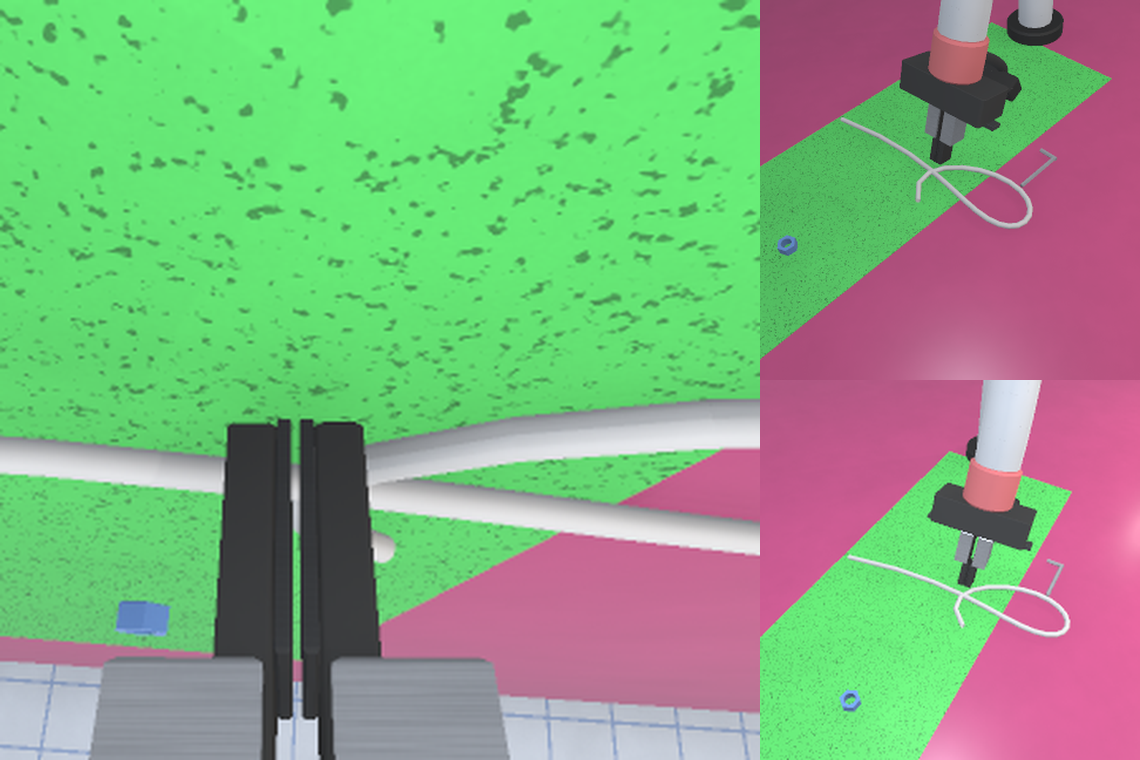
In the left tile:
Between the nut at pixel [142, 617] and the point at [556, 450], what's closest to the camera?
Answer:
the point at [556, 450]
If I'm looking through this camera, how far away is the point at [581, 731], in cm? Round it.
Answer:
68 centimetres
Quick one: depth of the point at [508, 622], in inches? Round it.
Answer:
12 inches
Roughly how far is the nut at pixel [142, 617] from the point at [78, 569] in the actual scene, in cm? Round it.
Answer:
6 centimetres
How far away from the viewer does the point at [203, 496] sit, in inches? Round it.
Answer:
6 inches
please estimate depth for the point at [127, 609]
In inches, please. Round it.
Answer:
11 inches
